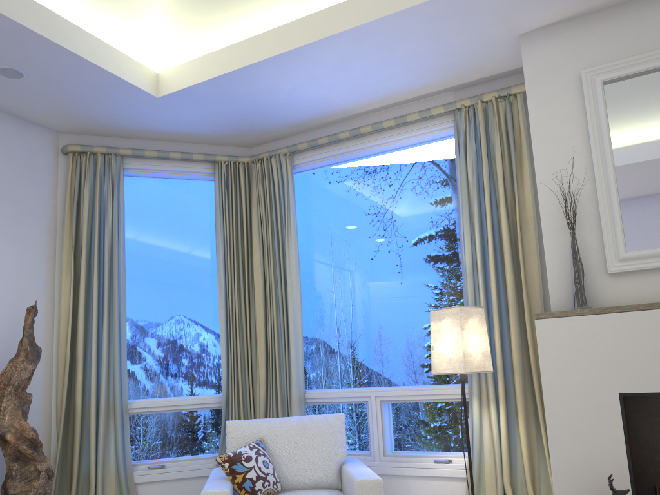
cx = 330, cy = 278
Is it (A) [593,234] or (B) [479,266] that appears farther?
(B) [479,266]

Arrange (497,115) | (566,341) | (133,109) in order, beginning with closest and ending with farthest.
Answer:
(566,341) < (497,115) < (133,109)

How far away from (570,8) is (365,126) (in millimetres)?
1281

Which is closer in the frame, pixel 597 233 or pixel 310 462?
pixel 597 233

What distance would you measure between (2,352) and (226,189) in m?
1.65

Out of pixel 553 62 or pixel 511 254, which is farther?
pixel 511 254

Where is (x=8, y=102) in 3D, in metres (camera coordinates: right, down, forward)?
(-1.79, -0.98, 3.17)

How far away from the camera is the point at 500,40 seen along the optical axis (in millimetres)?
2829

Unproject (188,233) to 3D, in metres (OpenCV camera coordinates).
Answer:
(-0.95, -0.30, 3.82)

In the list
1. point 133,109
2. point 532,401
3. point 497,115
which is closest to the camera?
point 532,401

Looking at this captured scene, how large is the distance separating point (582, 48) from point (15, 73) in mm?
2762

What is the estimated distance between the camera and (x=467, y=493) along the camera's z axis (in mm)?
2983

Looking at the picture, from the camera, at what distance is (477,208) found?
3087 mm

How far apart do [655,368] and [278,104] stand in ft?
7.83

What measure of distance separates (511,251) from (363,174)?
1.11m

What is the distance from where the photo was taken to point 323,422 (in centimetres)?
301

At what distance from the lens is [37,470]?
9.52ft

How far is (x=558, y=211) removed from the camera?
102 inches

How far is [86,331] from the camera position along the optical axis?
134 inches

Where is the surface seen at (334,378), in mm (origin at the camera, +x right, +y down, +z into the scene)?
(26, 622, 3555)

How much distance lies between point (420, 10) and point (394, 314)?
5.44ft

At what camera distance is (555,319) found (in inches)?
96.9

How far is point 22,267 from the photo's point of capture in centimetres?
326
